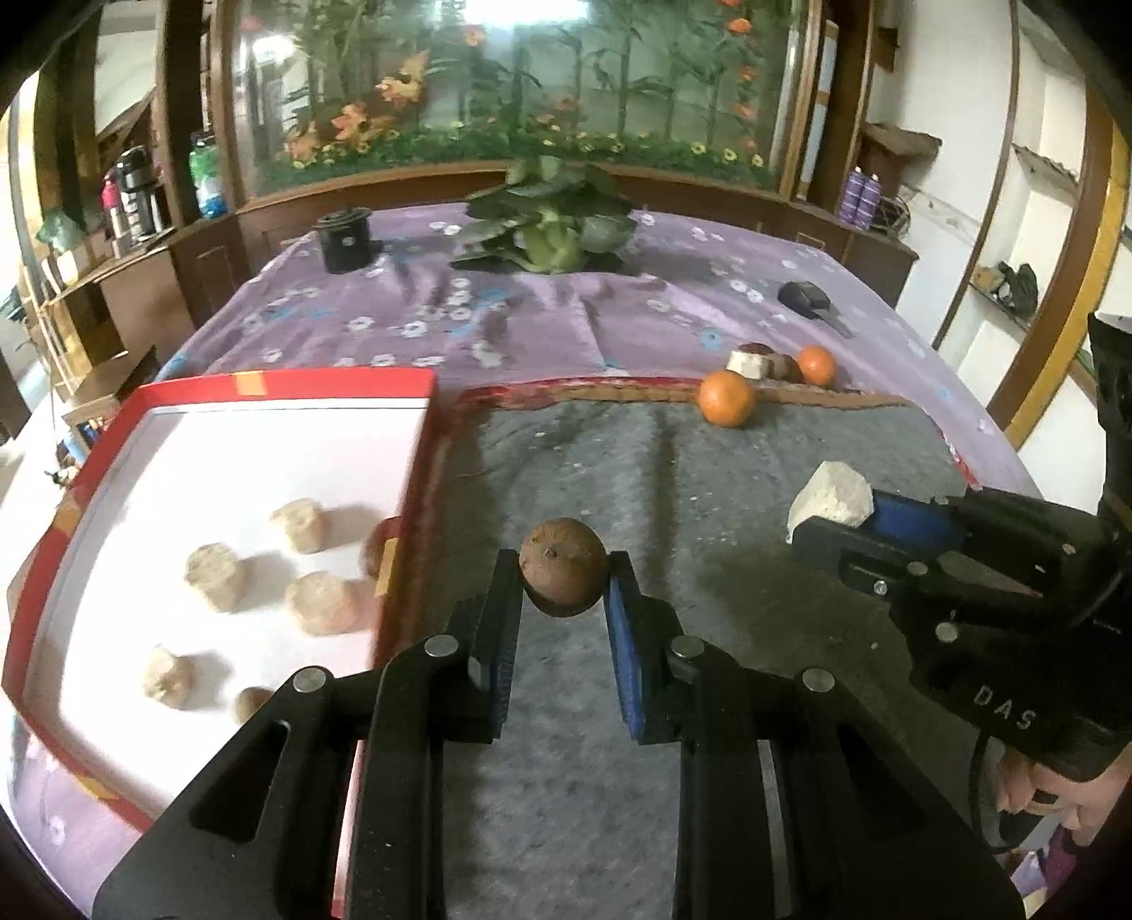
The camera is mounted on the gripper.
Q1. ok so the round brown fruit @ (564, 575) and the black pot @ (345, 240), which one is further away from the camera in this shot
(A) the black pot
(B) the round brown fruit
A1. (A) the black pot

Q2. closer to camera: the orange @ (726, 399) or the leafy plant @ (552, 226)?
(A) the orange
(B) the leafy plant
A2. (A) the orange

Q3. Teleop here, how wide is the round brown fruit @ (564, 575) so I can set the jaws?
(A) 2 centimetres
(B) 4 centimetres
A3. (A) 2 centimetres

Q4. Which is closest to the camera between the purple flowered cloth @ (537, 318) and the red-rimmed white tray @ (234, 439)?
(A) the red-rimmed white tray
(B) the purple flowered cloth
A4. (A) the red-rimmed white tray

